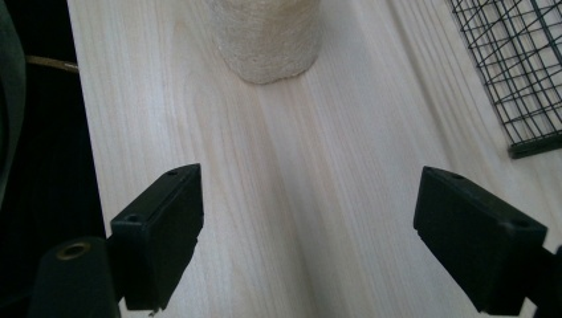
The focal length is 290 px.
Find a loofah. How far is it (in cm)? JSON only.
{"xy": [265, 29], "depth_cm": 13.3}
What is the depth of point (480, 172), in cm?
16.9
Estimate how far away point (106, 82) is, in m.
0.181
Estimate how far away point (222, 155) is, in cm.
17.2
